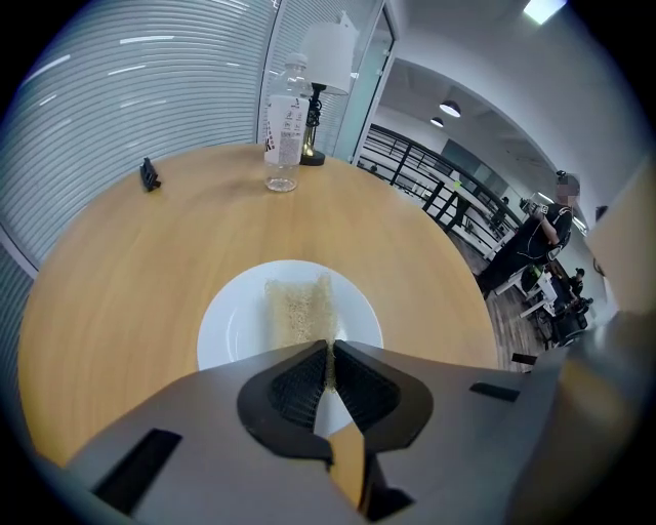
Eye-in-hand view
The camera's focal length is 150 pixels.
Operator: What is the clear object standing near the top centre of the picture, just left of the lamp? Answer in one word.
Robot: Bottle
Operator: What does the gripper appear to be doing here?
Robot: It seems to be wiping a plate with a pale, sponge-like pad.
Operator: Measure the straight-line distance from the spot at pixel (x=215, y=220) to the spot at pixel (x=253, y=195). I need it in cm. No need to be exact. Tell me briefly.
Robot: That's roughly 9 cm.
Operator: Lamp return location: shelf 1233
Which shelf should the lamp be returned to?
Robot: Shelf 1233
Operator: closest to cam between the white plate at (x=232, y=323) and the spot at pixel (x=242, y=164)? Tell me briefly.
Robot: The white plate at (x=232, y=323) is in front.
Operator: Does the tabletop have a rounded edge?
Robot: Yes, it does.
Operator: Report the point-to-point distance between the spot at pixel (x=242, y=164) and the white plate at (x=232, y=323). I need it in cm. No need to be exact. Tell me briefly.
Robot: My estimate is 41 cm.
